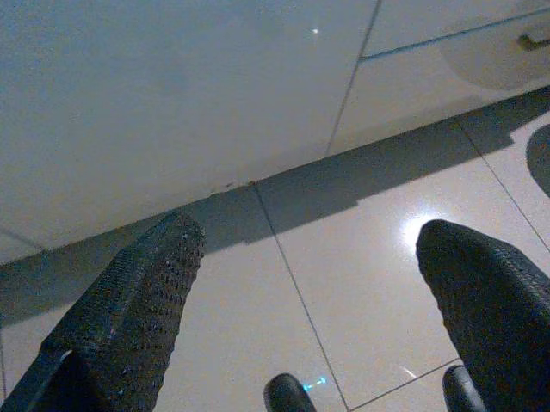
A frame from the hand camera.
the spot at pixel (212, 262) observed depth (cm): 71.8
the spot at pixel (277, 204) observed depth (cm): 77.4
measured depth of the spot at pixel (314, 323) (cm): 68.4
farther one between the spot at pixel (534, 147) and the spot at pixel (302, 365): spot at pixel (534, 147)
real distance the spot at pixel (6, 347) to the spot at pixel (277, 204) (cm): 58.1
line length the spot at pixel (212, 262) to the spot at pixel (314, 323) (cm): 24.0
